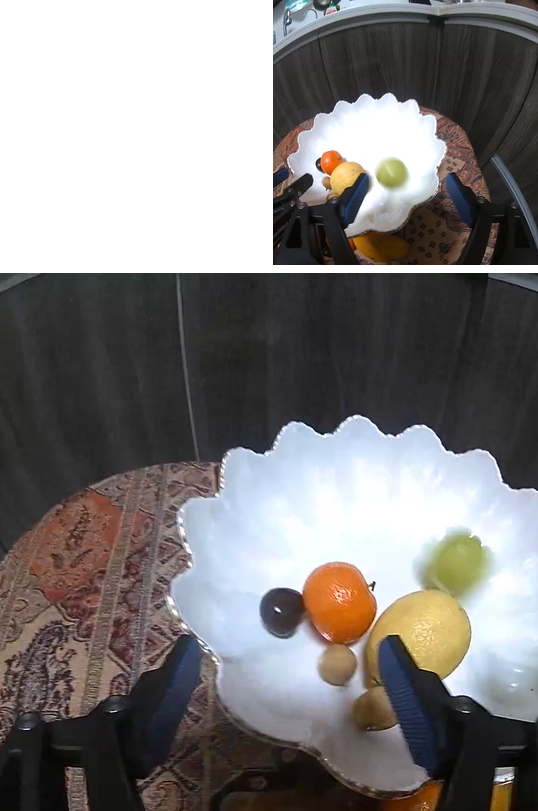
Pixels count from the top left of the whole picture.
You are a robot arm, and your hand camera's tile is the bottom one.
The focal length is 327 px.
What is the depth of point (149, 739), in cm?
6.5
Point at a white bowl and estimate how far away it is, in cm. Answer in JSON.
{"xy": [345, 492], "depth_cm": 27.4}
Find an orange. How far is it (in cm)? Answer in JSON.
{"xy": [338, 601], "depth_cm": 17.1}
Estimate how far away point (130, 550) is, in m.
0.250
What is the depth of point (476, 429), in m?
0.454
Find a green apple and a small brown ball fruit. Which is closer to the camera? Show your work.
Green apple: pixel (456, 563), depth ≈ 19.5 cm
Small brown ball fruit: pixel (338, 663), depth ≈ 17.0 cm
Depths: 17.0 < 19.5
Closer: small brown ball fruit
